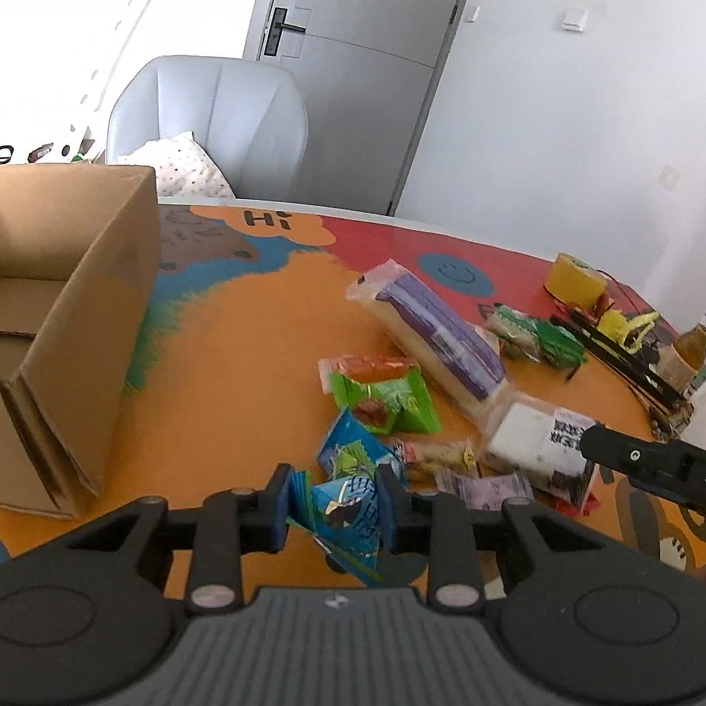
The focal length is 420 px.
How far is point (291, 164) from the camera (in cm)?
84.9
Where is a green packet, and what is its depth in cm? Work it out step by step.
Position in the image: (394, 405)
Edges: (384, 381), (386, 434)
Size in the image = √((386 - 384)² + (434 - 381)²) = 53 px
Actual size ≈ 3.0 cm
Depth = focal length · actual size / size in the image = 420 · 3.0 / 53 = 23.8 cm
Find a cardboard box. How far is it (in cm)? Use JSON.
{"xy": [24, 274], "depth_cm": 25.8}
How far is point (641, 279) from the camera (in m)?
0.71
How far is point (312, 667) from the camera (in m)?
0.04
